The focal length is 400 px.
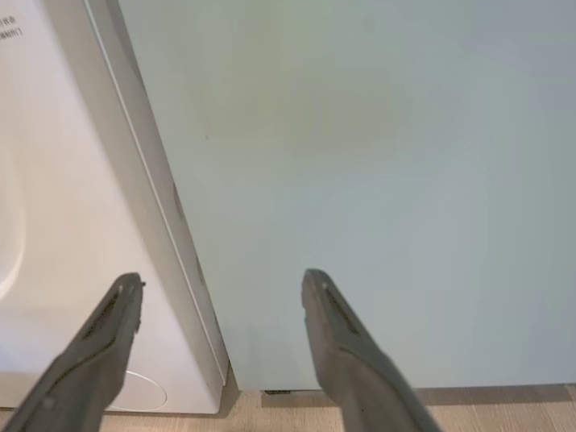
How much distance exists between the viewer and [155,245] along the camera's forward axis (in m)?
0.311

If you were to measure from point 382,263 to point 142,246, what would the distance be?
193 millimetres

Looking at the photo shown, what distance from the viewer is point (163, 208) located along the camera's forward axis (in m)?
0.296

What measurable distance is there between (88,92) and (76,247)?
13.9cm

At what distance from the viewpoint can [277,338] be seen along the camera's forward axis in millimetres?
393

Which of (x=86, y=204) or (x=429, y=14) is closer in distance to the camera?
(x=429, y=14)

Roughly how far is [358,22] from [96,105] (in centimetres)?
16.1

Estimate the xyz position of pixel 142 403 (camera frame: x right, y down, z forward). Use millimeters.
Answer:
(-185, 241, 477)

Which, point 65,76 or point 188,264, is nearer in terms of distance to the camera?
point 65,76

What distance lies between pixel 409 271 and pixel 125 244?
232 mm

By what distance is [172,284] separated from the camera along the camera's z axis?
34.7 cm

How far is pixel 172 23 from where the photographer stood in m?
0.208

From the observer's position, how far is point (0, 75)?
21.0cm

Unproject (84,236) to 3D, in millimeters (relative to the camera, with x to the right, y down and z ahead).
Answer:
(-163, 17, 294)

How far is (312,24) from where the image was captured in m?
0.216

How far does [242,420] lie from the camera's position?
1.696 feet

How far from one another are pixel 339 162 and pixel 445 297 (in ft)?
0.563

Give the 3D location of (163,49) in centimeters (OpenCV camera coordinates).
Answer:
(-7.1, -9.5, 21.6)

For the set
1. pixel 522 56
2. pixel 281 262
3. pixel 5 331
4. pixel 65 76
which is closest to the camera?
pixel 65 76

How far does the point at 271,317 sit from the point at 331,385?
0.298 meters

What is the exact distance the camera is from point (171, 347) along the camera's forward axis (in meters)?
0.395

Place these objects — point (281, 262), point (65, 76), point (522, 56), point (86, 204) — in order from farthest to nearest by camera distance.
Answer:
1. point (281, 262)
2. point (86, 204)
3. point (522, 56)
4. point (65, 76)
